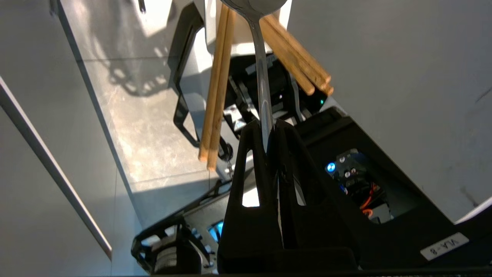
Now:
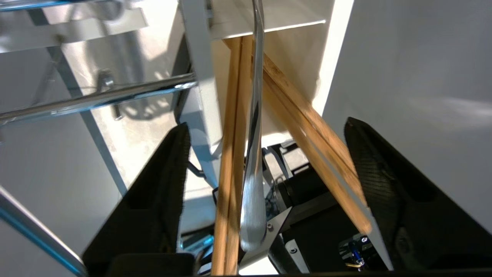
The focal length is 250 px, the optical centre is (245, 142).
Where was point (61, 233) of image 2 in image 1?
[69, 179]
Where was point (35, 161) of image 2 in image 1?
[48, 106]
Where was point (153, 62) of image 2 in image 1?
[154, 38]
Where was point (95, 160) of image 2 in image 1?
[96, 130]
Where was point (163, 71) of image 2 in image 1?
[162, 47]
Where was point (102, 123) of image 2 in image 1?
[103, 98]
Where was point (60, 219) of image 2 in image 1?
[69, 167]
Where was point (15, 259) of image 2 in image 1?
[35, 181]
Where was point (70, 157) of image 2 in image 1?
[76, 116]
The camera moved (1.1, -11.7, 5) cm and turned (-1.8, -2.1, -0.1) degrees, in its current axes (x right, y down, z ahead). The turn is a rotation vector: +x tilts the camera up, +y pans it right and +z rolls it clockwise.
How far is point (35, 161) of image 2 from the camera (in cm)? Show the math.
Match in image 1: (48, 106)
Lens distortion: small
Without the rotation = (48, 106) rotated by (1.8, 2.1, 0.1) degrees = (62, 99)
Disparity in y = 99 - 161 = -62 px
Pixels from centre = 99 - 142 = -43 px
Depth = (focal length * move down - pixels from centre * move ahead) / disparity = (250 * (-11.7) - (-43) * 5) / (-62) = (-2925 - (-215)) / (-62) = -2710 / (-62) = 43.7 cm
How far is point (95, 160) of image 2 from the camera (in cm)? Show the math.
Match in image 1: (96, 130)
Lens distortion: small
Without the rotation = (96, 130) rotated by (1.8, 2.1, 0.1) degrees = (108, 122)
Disparity in y = 122 - 160 = -38 px
Pixels from centre = 122 - 142 = -20 px
Depth = (focal length * move down - pixels from centre * move ahead) / disparity = (250 * (-11.7) - (-20) * 5) / (-38) = (-2925 - (-100)) / (-38) = -2825 / (-38) = 74.3 cm
